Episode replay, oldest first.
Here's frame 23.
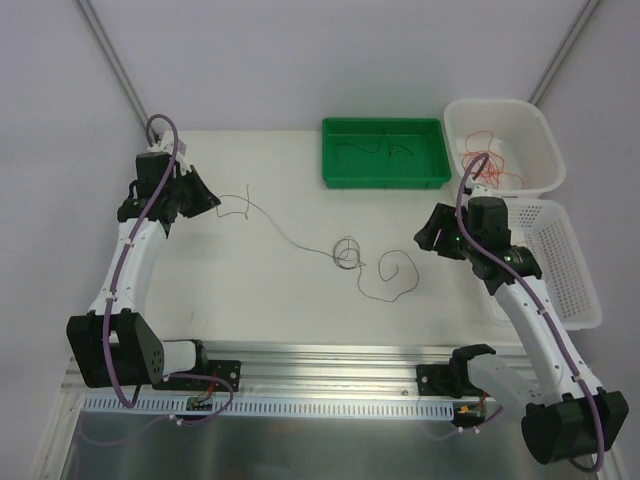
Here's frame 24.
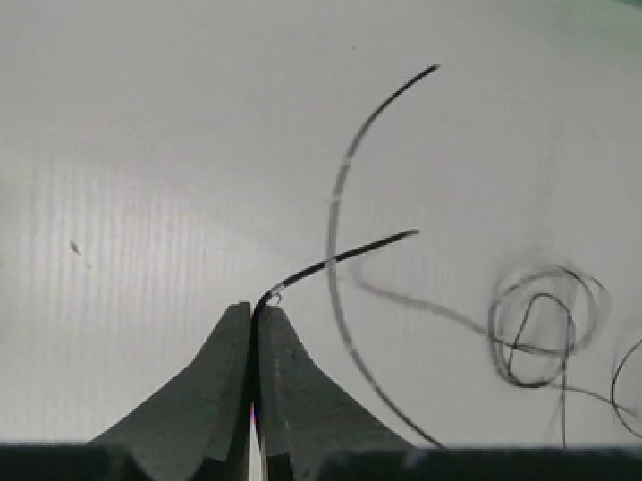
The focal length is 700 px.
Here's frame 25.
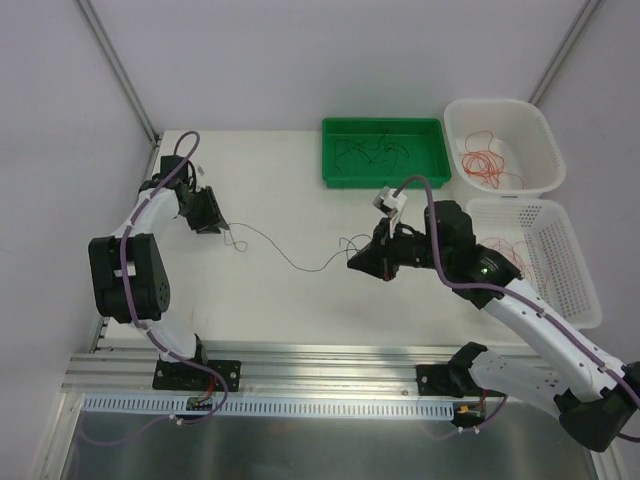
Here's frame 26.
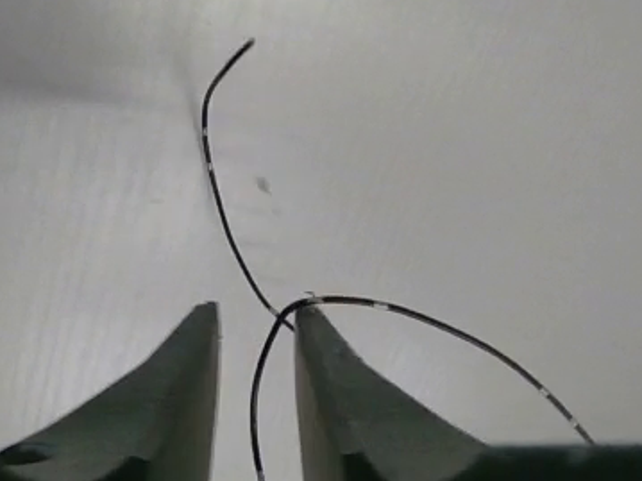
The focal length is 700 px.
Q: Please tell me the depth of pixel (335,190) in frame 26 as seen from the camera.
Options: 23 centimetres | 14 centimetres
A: 23 centimetres
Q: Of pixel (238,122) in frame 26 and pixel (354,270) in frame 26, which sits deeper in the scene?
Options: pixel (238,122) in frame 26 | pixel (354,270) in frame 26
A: pixel (354,270) in frame 26
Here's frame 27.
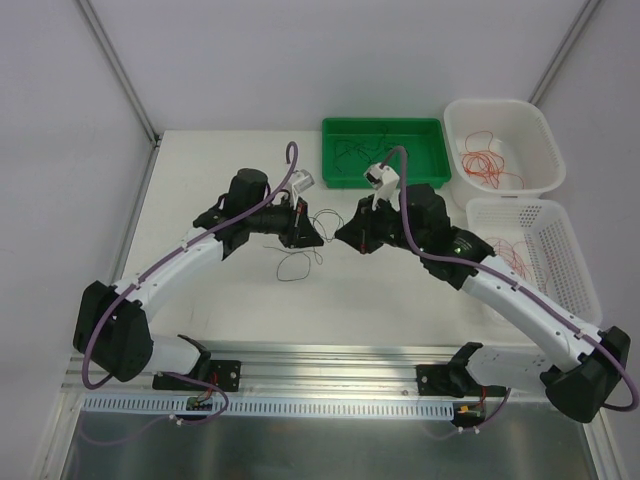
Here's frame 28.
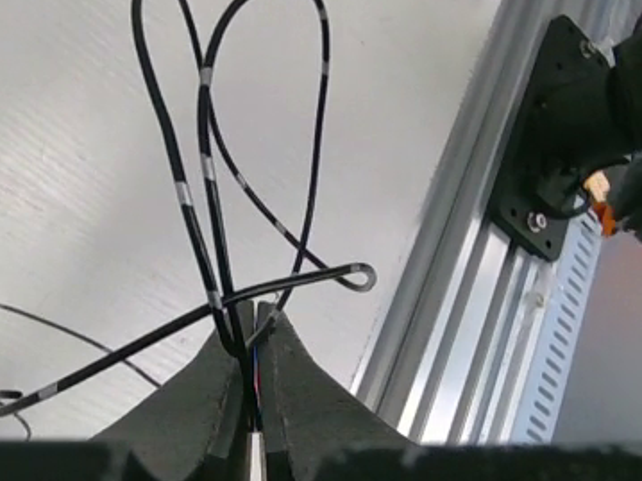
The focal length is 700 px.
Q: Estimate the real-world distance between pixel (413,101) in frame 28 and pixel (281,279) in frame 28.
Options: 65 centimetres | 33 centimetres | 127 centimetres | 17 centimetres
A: 17 centimetres
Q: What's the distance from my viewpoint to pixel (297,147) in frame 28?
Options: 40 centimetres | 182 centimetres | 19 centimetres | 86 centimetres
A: 40 centimetres
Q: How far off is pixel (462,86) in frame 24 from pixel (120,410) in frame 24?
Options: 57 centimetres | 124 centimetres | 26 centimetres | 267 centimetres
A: 26 centimetres
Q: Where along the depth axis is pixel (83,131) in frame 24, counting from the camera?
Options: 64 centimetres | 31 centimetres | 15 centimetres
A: 31 centimetres
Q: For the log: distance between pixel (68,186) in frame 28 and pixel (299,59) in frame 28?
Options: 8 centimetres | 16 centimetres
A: 16 centimetres
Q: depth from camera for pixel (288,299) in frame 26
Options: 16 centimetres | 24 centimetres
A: 24 centimetres
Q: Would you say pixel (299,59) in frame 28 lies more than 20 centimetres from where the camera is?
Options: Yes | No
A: Yes
